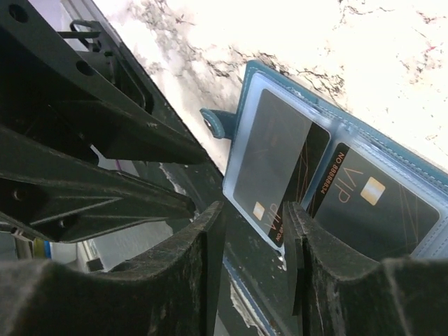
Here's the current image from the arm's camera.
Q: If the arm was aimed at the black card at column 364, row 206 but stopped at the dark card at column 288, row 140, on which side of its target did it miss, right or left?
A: left
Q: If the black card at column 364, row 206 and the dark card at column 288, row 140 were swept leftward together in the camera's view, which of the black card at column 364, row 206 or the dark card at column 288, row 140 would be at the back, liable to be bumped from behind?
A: the black card
